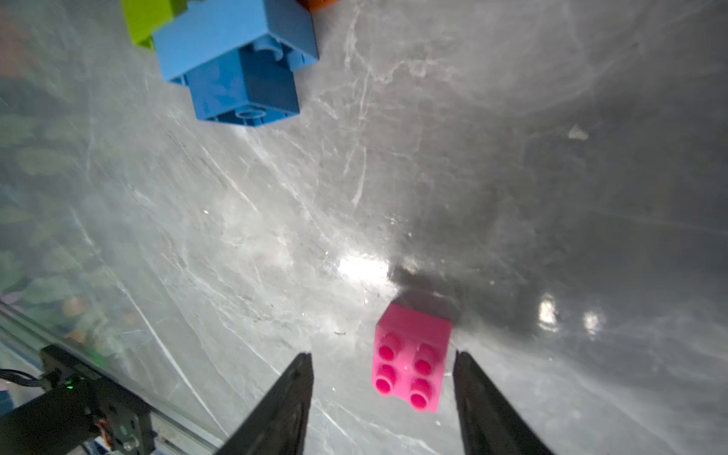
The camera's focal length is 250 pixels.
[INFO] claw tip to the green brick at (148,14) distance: 16.2 centimeters
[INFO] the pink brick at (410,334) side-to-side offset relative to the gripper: right: 1.4 centimeters
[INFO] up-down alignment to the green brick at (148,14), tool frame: up: 11.2 centimeters
